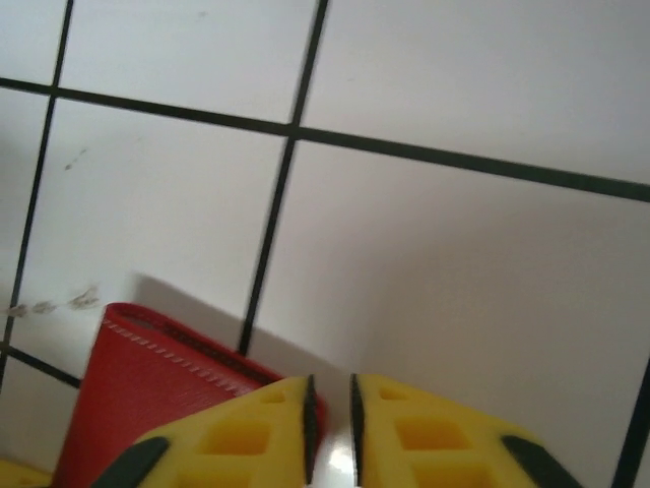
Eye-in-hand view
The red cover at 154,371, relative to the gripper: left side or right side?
Left
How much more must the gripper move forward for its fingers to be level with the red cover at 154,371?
1.8 centimeters
